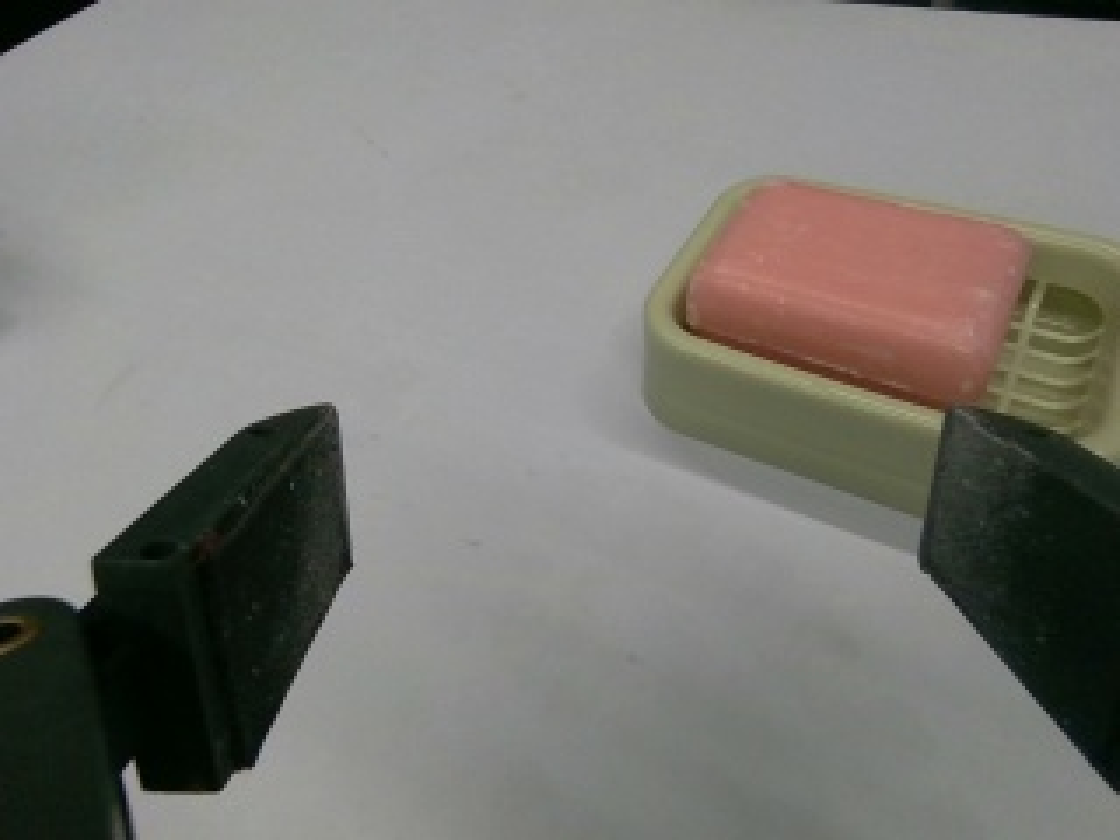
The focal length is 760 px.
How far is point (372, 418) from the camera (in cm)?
24.3
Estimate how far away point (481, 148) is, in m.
0.34
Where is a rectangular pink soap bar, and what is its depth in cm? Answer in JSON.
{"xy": [855, 295], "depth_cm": 18.6}
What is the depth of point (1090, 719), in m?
0.07
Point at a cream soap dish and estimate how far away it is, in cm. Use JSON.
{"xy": [1107, 292], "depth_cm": 20.2}
